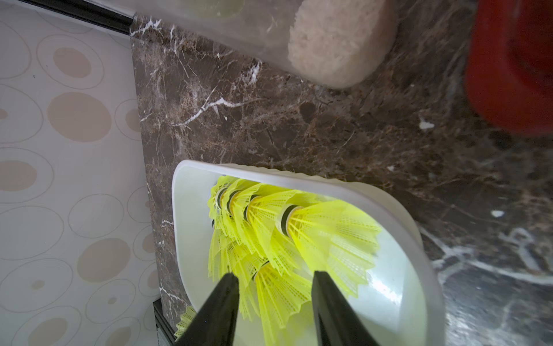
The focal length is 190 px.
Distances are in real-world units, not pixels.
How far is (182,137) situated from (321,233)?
297mm

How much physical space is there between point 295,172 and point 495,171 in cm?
13.0

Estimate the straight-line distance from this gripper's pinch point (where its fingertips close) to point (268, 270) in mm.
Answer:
80

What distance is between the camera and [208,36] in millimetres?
253

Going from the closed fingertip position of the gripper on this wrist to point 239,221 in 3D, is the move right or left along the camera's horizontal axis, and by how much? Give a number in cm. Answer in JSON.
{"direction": "left", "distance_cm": 3.2}

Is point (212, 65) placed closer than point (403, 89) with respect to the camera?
No

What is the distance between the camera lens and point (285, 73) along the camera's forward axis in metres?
0.182

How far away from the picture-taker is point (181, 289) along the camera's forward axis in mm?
432

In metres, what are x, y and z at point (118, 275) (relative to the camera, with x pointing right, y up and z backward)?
(-0.431, -0.265, -0.529)

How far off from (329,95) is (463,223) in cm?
11.7

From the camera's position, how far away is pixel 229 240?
19.8 cm

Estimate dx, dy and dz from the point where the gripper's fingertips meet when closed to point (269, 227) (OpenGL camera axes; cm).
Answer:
(-0.5, 1.0, -5.5)

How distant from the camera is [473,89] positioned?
0.297 ft

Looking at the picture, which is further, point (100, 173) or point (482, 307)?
point (100, 173)

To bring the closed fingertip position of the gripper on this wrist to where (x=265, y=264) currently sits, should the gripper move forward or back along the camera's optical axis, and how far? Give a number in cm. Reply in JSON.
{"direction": "forward", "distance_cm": 7.6}

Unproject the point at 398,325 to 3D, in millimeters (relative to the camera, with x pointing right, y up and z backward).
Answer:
(90, -104, -141)

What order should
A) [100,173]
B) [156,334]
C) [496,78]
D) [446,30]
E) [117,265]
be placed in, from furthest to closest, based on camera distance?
1. [156,334]
2. [117,265]
3. [100,173]
4. [446,30]
5. [496,78]

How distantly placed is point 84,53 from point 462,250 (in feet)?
2.345

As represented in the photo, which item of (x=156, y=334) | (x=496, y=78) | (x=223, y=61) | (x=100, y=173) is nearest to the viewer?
(x=496, y=78)

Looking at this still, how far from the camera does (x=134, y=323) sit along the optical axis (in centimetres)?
56.7

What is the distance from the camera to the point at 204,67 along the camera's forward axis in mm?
269

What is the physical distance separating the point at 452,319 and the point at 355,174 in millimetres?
103

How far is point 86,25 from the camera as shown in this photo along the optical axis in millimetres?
447

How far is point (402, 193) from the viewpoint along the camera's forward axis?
0.132 metres

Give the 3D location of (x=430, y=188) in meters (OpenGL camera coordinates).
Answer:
(0.098, -0.010, -0.122)

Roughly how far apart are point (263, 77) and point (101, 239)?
58.4 cm
